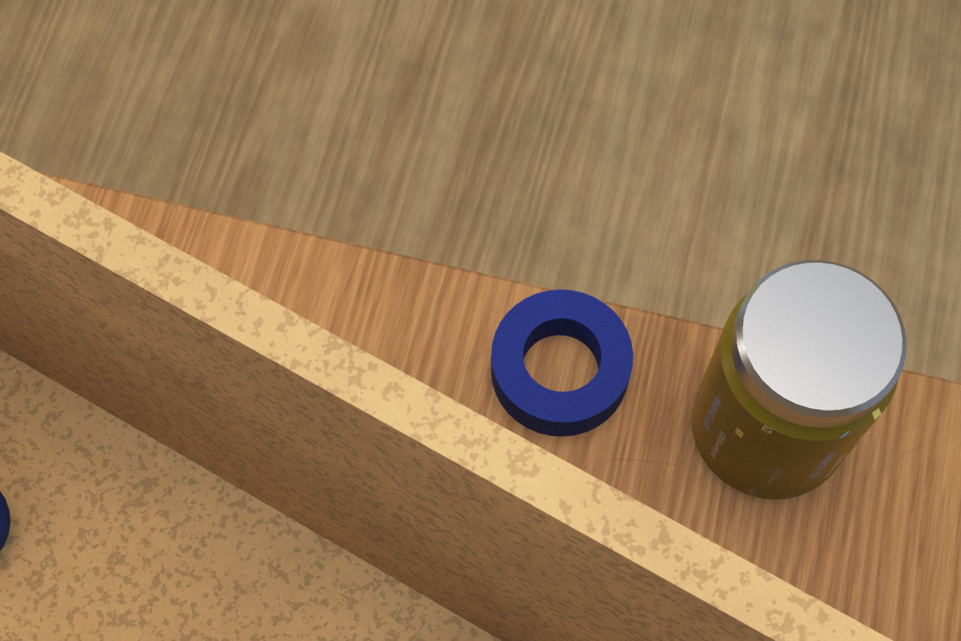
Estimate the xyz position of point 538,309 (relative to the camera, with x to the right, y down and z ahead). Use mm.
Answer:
(24, -4, 589)

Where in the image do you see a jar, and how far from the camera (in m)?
(797, 378), 0.486 m

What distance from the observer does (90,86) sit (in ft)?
4.84

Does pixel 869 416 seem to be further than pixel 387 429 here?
Yes

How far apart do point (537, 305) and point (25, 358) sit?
0.21m

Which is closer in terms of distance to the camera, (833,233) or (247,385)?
(247,385)

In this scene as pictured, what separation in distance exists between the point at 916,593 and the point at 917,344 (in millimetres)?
843

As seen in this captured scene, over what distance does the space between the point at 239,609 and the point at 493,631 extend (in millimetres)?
100

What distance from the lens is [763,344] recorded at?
19.33 inches

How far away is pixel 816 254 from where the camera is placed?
1401 millimetres

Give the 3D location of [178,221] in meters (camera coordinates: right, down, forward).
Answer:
(-0.133, -0.044, 0.626)

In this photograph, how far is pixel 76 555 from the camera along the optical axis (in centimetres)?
56.7

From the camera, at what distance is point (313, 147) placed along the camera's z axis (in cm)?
144.9

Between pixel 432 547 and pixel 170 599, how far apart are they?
14.6 cm

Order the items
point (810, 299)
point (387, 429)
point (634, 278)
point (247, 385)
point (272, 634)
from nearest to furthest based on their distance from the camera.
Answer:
1. point (387, 429)
2. point (247, 385)
3. point (810, 299)
4. point (272, 634)
5. point (634, 278)

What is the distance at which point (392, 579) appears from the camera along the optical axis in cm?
56.3

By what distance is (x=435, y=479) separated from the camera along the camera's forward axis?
1.258 ft

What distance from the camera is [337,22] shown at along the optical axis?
1505 mm
